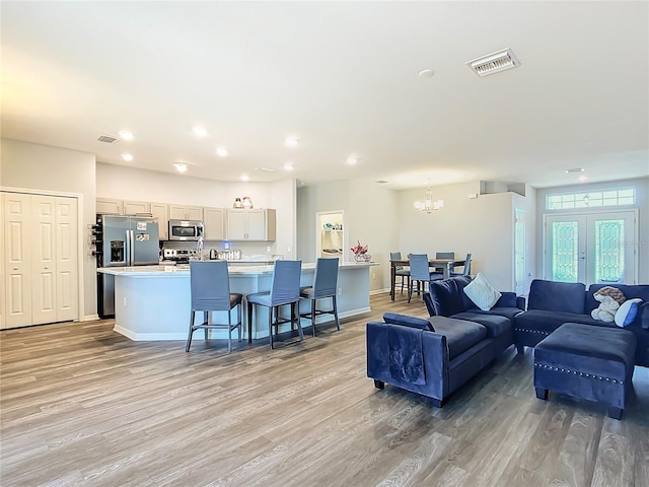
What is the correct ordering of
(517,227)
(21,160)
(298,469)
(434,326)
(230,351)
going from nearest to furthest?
(298,469)
(434,326)
(230,351)
(21,160)
(517,227)

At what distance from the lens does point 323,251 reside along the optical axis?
29.9 feet

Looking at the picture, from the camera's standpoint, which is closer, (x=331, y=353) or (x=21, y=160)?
(x=331, y=353)

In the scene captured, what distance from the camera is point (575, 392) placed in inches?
103

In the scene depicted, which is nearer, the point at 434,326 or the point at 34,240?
the point at 434,326

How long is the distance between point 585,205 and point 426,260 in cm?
476

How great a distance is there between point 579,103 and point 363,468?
411 centimetres

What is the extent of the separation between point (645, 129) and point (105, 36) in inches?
238

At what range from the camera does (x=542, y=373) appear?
2762 millimetres

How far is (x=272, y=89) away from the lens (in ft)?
11.1

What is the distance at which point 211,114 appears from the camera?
4.01 meters

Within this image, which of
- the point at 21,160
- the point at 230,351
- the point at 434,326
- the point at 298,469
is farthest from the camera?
the point at 21,160

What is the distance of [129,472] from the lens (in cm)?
194

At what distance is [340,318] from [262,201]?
3991mm

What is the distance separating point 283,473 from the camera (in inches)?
76.0

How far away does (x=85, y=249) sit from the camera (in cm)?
568

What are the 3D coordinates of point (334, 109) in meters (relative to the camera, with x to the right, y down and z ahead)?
(0.11, -1.47, 3.88)

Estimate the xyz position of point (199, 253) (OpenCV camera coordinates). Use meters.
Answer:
(-2.20, 0.17, 6.25)

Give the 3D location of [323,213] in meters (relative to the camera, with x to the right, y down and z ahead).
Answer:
(-0.01, -0.73, 8.70)

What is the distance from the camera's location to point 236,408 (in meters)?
2.68

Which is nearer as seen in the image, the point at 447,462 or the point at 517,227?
the point at 447,462

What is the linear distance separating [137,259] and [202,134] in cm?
273

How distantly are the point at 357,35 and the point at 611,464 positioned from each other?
121 inches
